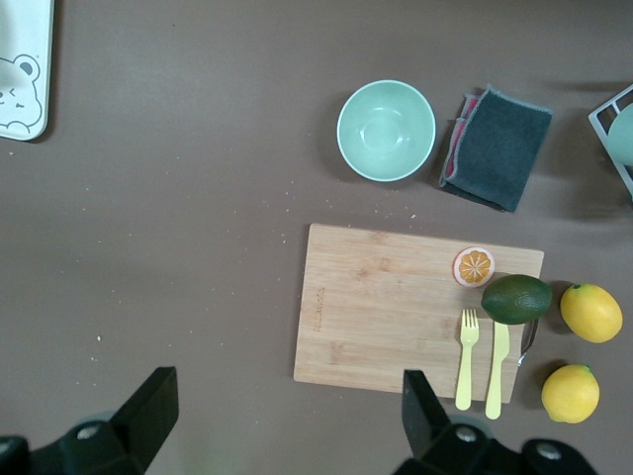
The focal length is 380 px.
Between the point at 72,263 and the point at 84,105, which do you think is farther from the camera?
the point at 72,263

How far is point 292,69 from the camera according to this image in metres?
0.50

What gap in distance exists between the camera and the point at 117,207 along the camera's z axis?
0.54 meters

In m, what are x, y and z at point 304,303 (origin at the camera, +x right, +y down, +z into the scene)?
(-0.021, 0.091, 0.546)

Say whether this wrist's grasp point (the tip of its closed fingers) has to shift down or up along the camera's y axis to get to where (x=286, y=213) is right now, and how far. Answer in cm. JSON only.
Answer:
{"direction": "up", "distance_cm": 9.6}

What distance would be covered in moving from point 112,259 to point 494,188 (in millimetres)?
541

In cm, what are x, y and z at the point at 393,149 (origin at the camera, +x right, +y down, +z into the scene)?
(9.7, -11.7, 50.3)

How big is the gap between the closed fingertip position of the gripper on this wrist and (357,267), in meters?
0.38

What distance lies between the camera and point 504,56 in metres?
0.49

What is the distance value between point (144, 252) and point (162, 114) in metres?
0.20

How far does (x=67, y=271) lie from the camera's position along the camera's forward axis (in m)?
0.56

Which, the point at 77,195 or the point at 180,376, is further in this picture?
the point at 180,376

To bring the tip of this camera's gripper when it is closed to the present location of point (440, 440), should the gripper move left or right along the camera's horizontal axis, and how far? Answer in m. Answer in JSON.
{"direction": "right", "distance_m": 0.044}

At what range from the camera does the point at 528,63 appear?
49.5cm

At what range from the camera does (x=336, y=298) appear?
54.3 centimetres

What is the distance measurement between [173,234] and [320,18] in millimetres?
352

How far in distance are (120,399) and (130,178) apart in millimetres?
344

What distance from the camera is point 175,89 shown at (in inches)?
20.04

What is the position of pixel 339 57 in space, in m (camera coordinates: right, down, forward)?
(0.027, -0.237, 0.498)

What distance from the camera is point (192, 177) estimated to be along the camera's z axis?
1.737 feet

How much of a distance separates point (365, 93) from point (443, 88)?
0.12 metres

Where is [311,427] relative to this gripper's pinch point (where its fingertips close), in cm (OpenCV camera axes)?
(-0.2, 23.4, 43.2)

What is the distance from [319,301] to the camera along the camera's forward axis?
545mm

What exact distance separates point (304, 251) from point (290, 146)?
0.15 metres
